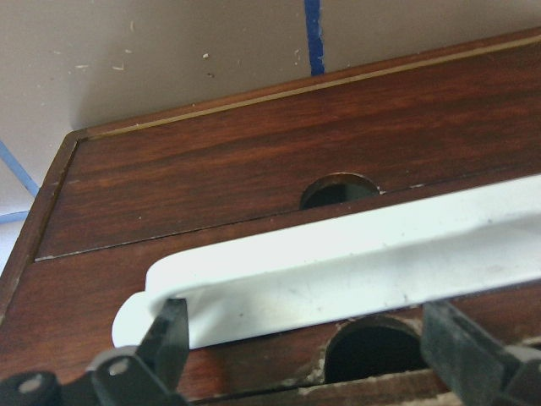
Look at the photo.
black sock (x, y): not in frame
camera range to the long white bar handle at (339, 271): 14 cm
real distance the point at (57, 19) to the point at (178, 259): 18 cm
